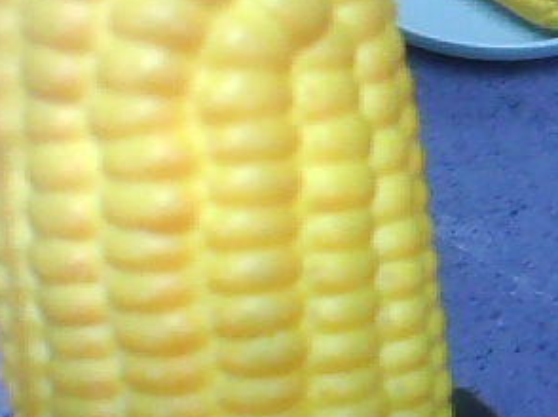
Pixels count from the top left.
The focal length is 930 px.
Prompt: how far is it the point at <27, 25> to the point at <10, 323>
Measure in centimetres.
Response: ~2.8cm

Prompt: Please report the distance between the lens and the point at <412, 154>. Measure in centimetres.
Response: ~9.3cm

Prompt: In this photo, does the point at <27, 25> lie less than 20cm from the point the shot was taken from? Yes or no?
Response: yes

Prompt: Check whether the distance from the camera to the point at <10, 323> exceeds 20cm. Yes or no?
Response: no

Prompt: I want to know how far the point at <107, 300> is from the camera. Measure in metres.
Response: ~0.081m

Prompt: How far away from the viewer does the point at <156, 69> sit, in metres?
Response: ~0.078m

